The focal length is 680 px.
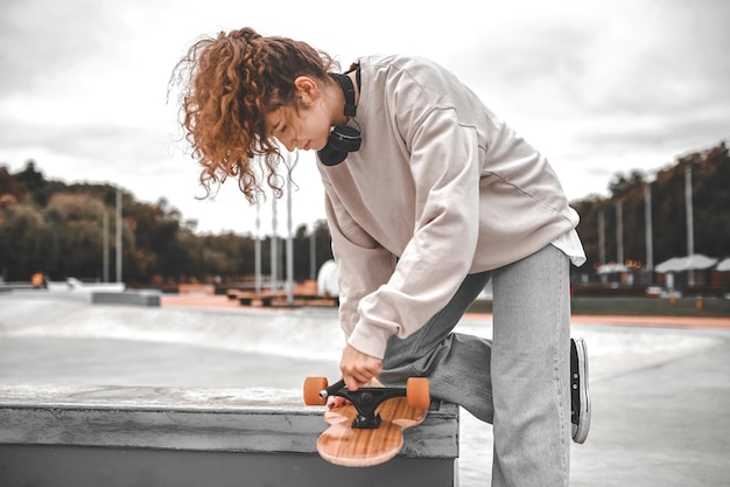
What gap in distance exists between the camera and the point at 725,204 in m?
42.8

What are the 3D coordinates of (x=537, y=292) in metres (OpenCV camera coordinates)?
(0.53, 0.15, 2.12)

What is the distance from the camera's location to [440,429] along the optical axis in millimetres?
2254

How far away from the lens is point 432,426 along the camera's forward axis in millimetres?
2254

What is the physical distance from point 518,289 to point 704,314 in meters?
18.9

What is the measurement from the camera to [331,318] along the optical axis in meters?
14.9

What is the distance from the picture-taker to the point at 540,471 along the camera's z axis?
2.00 m

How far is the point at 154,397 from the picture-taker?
286 cm

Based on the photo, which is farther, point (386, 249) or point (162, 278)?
point (162, 278)

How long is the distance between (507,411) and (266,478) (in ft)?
3.05

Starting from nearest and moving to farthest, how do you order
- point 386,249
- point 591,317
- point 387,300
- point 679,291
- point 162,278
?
point 387,300 → point 386,249 → point 591,317 → point 679,291 → point 162,278

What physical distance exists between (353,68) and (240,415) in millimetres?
1253

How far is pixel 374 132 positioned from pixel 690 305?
24.1 m

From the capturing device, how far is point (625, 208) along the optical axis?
192ft

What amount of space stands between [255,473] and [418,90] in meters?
1.46

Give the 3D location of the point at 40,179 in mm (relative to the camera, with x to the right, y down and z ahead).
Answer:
(-33845, -6684, 71312)

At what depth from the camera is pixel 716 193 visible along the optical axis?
144ft

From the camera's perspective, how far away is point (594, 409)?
5.70m

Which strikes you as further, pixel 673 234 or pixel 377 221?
pixel 673 234

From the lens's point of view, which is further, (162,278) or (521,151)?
(162,278)

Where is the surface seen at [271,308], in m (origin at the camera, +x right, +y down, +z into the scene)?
(-3.05, 2.12, 22.27)

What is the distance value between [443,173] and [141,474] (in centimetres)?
162

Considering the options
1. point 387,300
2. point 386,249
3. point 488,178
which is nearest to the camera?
point 387,300
